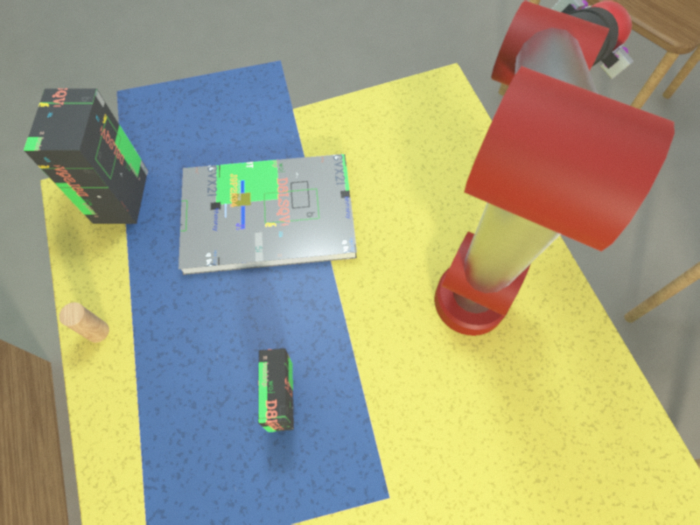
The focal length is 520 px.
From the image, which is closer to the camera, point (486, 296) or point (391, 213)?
point (486, 296)

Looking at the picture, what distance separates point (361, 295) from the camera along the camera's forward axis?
69.4cm

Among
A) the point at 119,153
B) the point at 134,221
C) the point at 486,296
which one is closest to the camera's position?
the point at 486,296

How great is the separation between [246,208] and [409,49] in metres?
1.321

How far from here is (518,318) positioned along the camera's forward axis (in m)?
0.678

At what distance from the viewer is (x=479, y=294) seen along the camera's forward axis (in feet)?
1.892

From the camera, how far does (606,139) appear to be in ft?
0.782

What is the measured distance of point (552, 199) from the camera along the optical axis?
0.831 feet

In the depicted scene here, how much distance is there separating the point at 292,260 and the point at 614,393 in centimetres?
43.9

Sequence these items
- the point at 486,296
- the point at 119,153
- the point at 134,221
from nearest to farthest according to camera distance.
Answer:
the point at 486,296
the point at 119,153
the point at 134,221

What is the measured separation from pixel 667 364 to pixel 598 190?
1334 millimetres

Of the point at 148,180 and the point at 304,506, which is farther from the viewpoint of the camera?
the point at 148,180

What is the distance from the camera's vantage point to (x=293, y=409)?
63.0 cm

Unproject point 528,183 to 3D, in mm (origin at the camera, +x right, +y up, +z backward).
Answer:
(87, 39, -253)

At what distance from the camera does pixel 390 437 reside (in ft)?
2.024

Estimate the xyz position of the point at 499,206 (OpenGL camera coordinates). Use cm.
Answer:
(8.0, 3.0, -28.0)

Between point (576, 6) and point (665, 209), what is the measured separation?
3.725ft

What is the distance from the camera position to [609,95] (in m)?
1.714

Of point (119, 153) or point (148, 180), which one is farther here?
point (148, 180)

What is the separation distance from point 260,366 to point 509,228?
0.349 meters

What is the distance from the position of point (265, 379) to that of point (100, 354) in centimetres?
24.3

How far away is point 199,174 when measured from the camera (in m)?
0.755

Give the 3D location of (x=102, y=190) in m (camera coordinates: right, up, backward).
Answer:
(-0.316, 0.092, -0.663)
